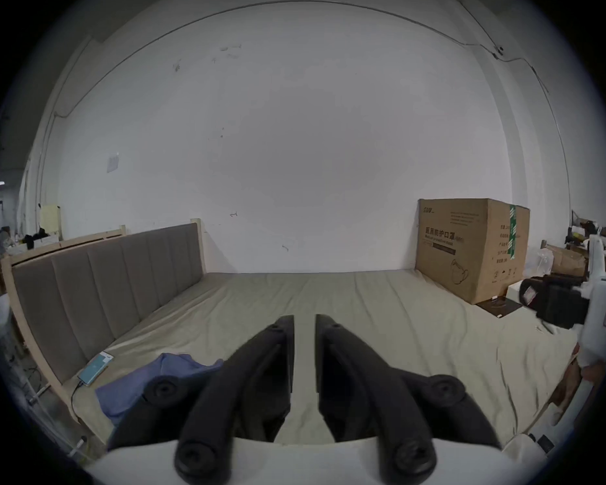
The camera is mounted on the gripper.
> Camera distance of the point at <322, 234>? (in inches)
45.6 in, roughly.
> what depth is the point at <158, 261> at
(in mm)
Approximately 707 mm.
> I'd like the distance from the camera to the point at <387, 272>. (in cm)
Maybe 111.7 cm.
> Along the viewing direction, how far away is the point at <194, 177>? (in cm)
It's 109.3 cm away.
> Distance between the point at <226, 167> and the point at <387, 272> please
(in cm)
About 125.4 cm apart.
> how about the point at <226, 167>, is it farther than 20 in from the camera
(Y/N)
Y
